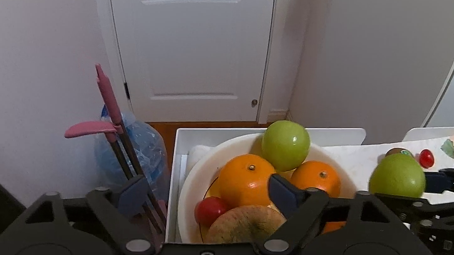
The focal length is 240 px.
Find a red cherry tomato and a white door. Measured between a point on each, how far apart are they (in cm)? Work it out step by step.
Red cherry tomato: pixel (211, 209), depth ≈ 19.7 cm
White door: pixel (192, 18), depth ≈ 97.5 cm
Difference in the image plane ≈ 56.4 cm
Depth difference = 97.5 - 19.7 = 77.8 cm
Total distance = √(difference in the image plane² + depth difference²) = √(56.4² + 77.8²) = 96.1 cm
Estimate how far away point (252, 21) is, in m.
0.984
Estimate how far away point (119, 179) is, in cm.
76.3
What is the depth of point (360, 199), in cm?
8.0
